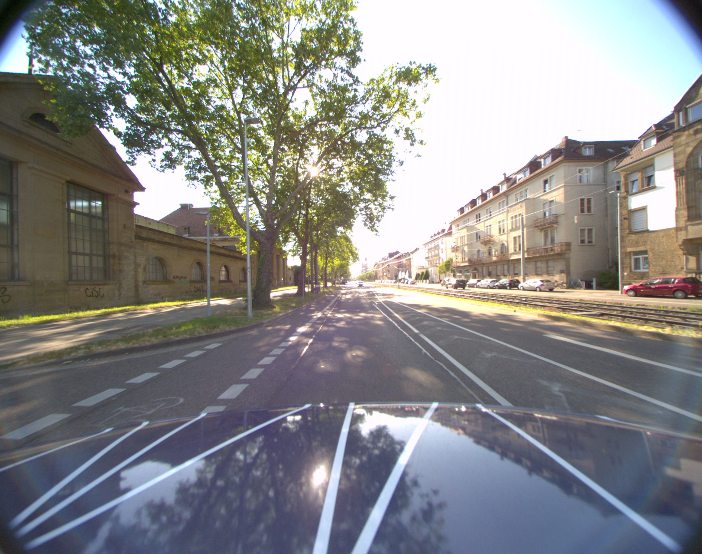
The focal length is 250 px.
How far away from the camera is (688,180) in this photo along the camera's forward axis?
1829 centimetres

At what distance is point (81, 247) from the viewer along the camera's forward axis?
13.5m

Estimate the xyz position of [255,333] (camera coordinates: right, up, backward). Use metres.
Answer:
(-3.53, -1.94, -8.99)

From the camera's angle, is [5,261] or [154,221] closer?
[5,261]

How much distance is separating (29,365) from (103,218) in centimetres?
1433

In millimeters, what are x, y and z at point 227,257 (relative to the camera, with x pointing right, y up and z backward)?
(-14771, 2570, -29186)

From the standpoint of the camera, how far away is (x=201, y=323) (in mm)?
9347

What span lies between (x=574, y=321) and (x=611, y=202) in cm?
3350

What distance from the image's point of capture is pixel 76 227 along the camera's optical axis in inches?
519

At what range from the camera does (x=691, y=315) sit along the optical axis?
9.94 meters

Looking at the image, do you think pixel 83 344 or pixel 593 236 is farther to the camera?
pixel 593 236

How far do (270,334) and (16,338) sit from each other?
718 cm

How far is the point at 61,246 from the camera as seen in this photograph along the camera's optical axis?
12.2 metres

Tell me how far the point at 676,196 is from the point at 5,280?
135 feet

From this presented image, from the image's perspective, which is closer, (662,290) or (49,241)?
(49,241)

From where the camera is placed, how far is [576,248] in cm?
2975

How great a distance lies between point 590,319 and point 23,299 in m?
23.6

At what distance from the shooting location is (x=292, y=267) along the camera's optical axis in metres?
64.7

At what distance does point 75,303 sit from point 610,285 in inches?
1743

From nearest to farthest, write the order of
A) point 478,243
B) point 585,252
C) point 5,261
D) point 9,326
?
point 9,326, point 5,261, point 585,252, point 478,243

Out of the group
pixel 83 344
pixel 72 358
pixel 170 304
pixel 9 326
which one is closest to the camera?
pixel 72 358

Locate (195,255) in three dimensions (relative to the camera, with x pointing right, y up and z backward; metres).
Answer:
(-14.73, 2.24, -23.15)

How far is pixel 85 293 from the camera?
13.3 m
